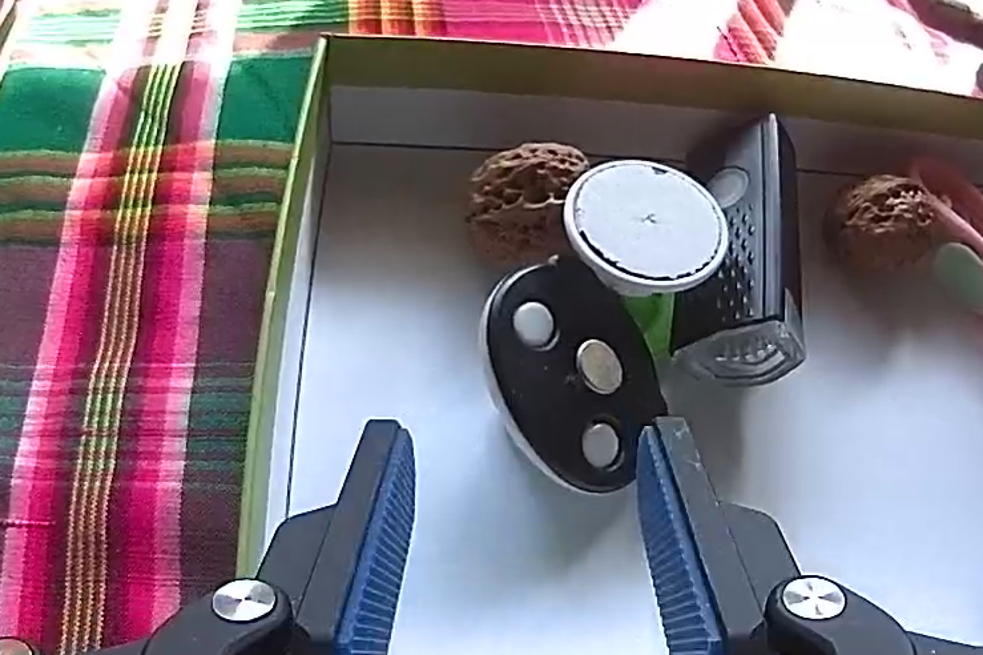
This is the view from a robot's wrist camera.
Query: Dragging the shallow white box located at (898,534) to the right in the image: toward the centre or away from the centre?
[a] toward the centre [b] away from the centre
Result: [b] away from the centre
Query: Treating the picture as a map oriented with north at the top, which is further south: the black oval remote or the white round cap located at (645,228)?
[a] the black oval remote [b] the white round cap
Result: [a] the black oval remote
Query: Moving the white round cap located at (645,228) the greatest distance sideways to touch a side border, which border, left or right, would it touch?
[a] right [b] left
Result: [b] left
